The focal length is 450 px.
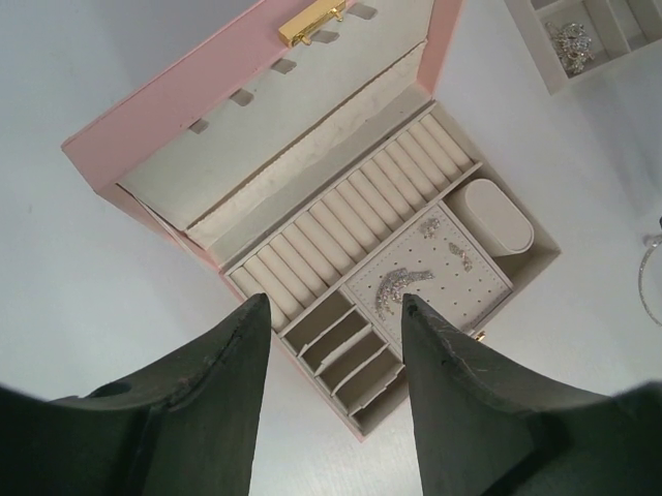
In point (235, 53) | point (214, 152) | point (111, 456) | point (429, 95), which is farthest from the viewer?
point (429, 95)

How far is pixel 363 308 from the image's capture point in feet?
1.157

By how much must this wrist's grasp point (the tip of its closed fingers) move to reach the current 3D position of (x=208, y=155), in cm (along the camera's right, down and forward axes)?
(-6.7, -6.8, 8.9)

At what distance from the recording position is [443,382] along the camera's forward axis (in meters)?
0.088

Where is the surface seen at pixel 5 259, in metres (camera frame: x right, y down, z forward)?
(-0.291, 0.011, 0.400)

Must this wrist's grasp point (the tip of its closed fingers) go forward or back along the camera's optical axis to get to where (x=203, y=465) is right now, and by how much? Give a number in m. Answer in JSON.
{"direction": "back", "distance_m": 0.074}

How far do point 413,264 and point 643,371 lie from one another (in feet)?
0.977

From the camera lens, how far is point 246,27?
190 mm

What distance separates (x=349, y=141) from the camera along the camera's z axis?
0.358 meters

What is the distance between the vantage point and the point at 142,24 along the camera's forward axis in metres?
0.431

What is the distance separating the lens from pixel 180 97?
18.5 cm

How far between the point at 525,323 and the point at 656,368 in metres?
0.153

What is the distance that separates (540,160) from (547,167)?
0.42 inches

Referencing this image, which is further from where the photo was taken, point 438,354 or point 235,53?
point 235,53

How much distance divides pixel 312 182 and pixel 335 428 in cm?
23.0

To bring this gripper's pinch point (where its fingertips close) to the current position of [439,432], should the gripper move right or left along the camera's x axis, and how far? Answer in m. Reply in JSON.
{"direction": "right", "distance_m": 0.021}

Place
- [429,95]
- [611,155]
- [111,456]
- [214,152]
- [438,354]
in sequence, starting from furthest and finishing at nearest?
[611,155] → [429,95] → [214,152] → [438,354] → [111,456]

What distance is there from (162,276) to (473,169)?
293 mm

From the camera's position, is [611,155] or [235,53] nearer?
[235,53]

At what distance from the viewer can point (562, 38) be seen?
471mm

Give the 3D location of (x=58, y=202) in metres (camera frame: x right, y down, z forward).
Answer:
(-0.249, -0.042, 0.409)

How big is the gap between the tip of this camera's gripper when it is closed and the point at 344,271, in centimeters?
21.2

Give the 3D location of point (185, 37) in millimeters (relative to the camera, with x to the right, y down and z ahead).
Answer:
(-141, -205, 434)

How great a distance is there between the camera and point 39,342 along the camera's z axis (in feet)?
1.299

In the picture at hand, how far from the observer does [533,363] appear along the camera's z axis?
0.440 m

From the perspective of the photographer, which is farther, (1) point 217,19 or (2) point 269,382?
(1) point 217,19

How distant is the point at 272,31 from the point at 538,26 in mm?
374
